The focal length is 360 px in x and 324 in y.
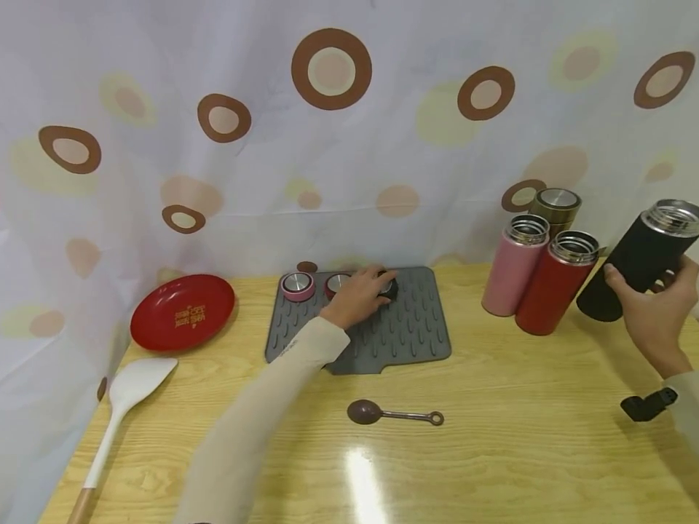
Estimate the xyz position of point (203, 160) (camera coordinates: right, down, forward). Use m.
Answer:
(-0.221, -0.171, 0.544)

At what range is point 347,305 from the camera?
0.553 metres

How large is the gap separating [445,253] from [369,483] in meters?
0.451

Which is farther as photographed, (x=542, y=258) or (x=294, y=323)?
(x=294, y=323)

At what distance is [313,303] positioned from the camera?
27.53 inches

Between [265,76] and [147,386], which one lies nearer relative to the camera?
[265,76]

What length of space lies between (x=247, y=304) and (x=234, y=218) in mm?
196

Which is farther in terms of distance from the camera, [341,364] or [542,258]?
[341,364]

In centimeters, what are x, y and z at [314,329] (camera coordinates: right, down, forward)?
(-4.8, 10.5, 50.1)

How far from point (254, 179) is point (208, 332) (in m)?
0.333

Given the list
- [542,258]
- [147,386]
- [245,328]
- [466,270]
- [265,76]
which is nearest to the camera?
[265,76]

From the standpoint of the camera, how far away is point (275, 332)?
0.654 metres

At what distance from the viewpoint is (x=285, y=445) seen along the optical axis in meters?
0.509

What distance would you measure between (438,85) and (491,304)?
1.314ft

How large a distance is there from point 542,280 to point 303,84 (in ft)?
1.471

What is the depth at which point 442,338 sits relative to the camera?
617 mm

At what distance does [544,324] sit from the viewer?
587 mm

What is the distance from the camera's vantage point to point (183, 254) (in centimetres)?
72.1

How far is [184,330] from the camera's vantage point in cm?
68.7

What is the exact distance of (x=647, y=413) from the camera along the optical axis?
438 millimetres

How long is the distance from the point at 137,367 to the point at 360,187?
0.510 metres

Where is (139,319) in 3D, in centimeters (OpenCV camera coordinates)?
(-39.3, 11.9, 67.2)

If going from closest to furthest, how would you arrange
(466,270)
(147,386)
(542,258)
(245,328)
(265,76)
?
(265,76)
(542,258)
(147,386)
(245,328)
(466,270)
